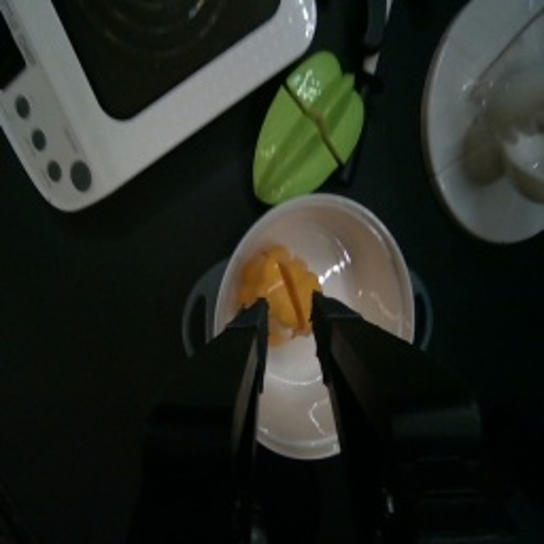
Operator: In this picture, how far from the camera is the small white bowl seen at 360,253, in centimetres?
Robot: 20cm or so.
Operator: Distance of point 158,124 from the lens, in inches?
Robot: Close to 7in.
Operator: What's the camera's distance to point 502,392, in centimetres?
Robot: Depth: 26cm.
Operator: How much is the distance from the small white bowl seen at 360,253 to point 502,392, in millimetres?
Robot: About 164mm, straight-line.
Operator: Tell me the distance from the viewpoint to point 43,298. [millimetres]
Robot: Close to 209mm.
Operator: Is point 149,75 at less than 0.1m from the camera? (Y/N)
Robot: N.
